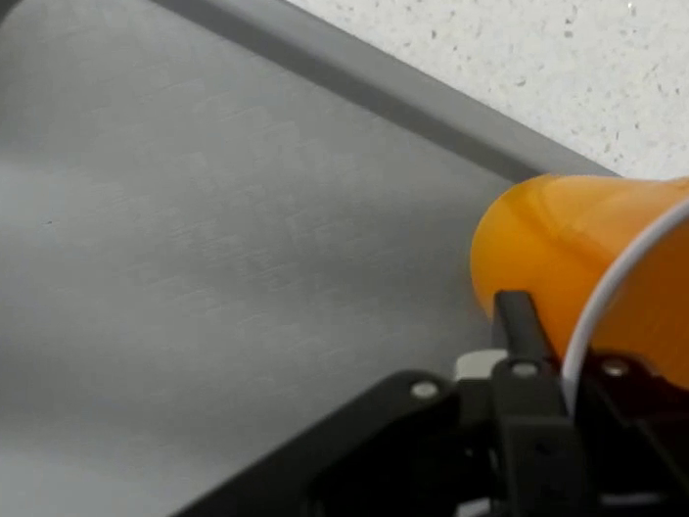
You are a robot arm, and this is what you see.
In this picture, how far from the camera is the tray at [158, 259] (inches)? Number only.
10.8
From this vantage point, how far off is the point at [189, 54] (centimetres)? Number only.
25.3
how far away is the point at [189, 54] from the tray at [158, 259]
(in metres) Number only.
0.076
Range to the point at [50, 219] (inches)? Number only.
10.6
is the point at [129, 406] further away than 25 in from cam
No.
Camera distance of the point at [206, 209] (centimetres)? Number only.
26.8
